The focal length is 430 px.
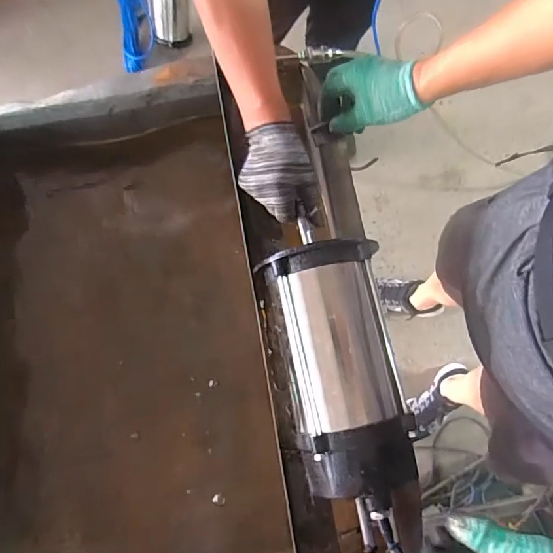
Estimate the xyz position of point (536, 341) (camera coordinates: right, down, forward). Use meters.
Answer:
(0.228, 0.057, 0.369)

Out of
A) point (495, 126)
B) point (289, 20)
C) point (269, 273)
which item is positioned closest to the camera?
point (269, 273)

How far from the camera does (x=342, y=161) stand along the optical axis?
60.4cm

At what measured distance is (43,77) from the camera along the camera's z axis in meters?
1.596

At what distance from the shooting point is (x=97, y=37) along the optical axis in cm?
160.9

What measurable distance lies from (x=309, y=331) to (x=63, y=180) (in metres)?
0.536

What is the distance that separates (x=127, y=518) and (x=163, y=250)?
1.333 feet

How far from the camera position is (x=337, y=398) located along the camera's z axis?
1.384 ft

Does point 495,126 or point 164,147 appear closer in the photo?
point 164,147

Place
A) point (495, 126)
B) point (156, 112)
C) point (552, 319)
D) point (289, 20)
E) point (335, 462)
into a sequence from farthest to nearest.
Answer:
1. point (495, 126)
2. point (289, 20)
3. point (156, 112)
4. point (335, 462)
5. point (552, 319)

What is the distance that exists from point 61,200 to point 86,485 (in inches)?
17.60

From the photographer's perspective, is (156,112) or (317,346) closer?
(317,346)

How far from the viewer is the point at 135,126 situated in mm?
729

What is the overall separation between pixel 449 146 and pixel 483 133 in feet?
0.337

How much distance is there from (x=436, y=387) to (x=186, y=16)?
1.366 meters

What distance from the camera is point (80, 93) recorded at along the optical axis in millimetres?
645

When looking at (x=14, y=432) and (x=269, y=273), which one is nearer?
(x=269, y=273)

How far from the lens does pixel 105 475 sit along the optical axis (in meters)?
0.684

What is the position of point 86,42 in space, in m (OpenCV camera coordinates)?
(-0.689, -0.850, 1.603)

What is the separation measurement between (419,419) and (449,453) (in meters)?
0.147

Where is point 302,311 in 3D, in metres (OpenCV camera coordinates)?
(0.028, 0.036, 0.448)

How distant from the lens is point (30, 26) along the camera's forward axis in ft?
5.202

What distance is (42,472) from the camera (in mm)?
657
